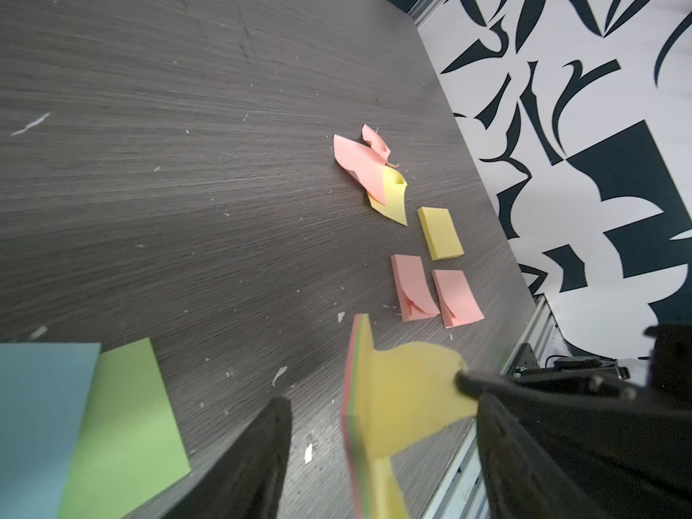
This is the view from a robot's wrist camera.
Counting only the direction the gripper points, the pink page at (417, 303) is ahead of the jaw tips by 8.6 inches.
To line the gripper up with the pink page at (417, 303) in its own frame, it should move 1.9 inches right and 4.8 inches down.
